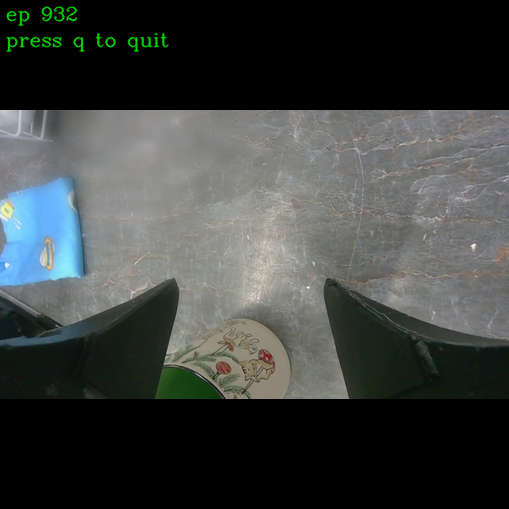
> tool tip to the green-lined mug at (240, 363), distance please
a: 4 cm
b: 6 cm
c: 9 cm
c
